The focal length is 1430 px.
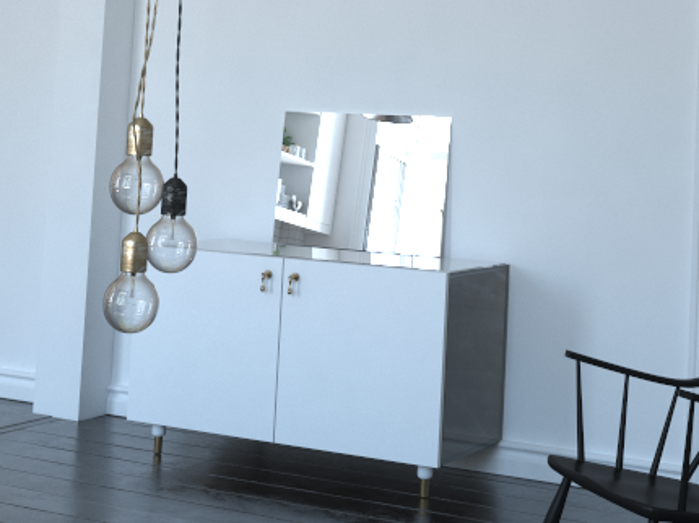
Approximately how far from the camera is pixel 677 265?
4.83 m

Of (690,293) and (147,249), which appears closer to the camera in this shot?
(147,249)

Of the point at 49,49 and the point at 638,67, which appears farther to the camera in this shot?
the point at 49,49

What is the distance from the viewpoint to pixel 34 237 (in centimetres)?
609

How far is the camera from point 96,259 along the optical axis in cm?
576

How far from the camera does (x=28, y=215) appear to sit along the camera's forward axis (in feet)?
20.0

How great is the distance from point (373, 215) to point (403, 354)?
2.54 feet

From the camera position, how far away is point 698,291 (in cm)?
478

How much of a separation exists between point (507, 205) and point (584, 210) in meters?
0.28

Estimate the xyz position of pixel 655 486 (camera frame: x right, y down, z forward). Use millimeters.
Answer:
(714, 517, 3425)

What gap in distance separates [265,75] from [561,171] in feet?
4.15

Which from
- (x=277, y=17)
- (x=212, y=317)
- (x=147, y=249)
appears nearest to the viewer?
(x=147, y=249)

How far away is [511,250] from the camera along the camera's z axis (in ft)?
16.7

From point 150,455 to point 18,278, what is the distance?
50.8 inches

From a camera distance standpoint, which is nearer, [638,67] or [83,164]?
[638,67]

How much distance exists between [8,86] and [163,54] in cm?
80

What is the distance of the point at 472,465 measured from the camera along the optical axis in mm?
5192

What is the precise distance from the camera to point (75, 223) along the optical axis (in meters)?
5.74

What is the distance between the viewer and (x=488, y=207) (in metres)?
5.13

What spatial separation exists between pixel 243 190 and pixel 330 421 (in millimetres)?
1163

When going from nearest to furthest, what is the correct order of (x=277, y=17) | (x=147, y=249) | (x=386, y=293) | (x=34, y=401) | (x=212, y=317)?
(x=147, y=249), (x=386, y=293), (x=212, y=317), (x=277, y=17), (x=34, y=401)

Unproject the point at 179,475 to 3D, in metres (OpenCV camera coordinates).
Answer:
(-0.56, 0.70, 4.95)

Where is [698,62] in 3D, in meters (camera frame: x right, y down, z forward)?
(1.17, -0.66, 4.72)
